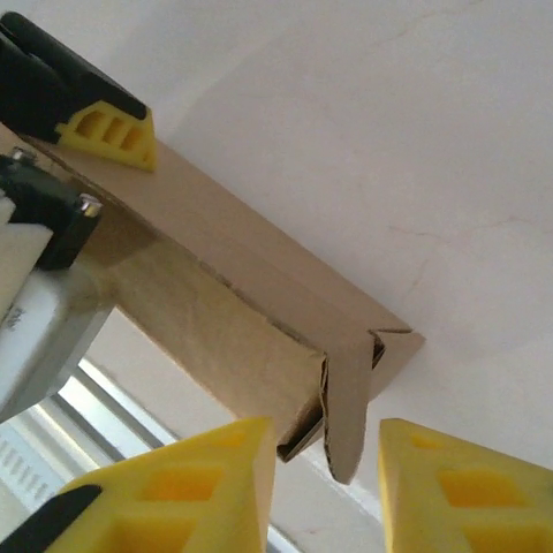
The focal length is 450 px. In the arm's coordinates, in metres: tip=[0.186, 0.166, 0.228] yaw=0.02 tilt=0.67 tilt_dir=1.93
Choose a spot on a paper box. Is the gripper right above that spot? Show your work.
Paper box: pixel (219, 327)
Spot straight below the gripper: (407, 377)
Offset right in the image ≈ -0.053 m
Offset up in the image ≈ 0.026 m
Image right, in the arm's axes = (cos(yaw), sin(yaw)) = (cos(0.02), sin(0.02)) = (1.000, 0.020)
Image up, in the arm's axes = (-sin(yaw), cos(yaw)) = (-0.020, 1.000)
Move = offset right × image right + offset up × image up = -0.053 × (1.000, 0.020) + 0.026 × (-0.020, 1.000) = (-0.054, 0.025) m
Goal = tip + move = (0.186, 0.166) + (-0.054, 0.025) = (0.132, 0.191) m
Length of the move = √((-0.054)² + 0.025²) = 0.060 m
Lined up (within 0.02 m)? 0.060 ≥ 0.02, so no
